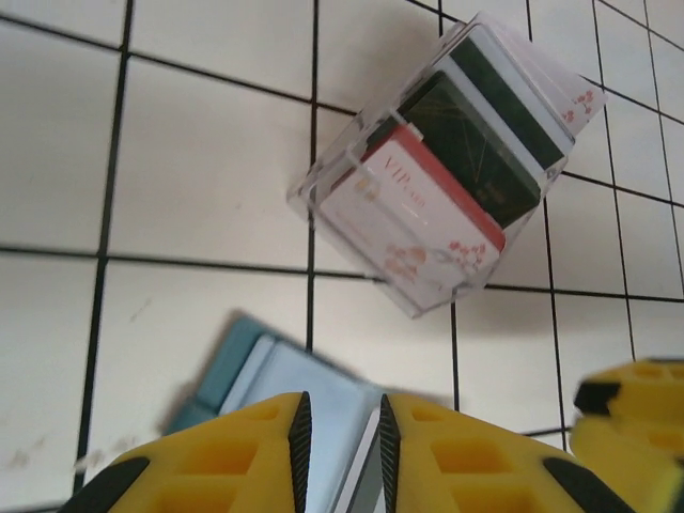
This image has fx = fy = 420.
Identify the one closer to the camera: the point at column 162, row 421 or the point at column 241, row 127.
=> point at column 162, row 421
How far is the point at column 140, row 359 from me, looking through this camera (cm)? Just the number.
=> 18
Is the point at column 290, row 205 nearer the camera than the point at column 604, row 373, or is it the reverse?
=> point at column 604, row 373
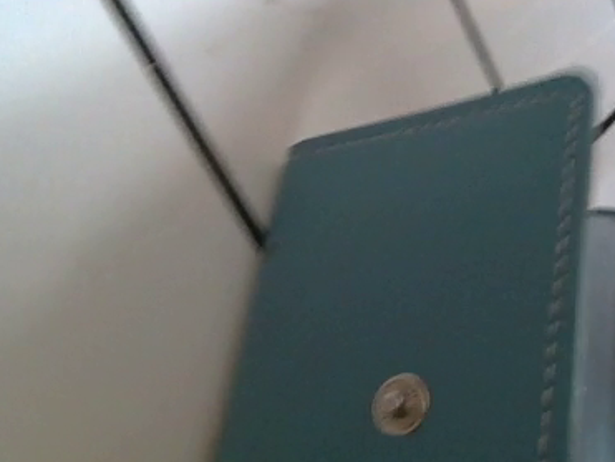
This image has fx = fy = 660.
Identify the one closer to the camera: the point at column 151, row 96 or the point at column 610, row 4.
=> point at column 151, row 96
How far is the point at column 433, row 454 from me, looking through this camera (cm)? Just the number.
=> 9
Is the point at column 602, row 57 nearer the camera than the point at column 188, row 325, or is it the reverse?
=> point at column 188, row 325
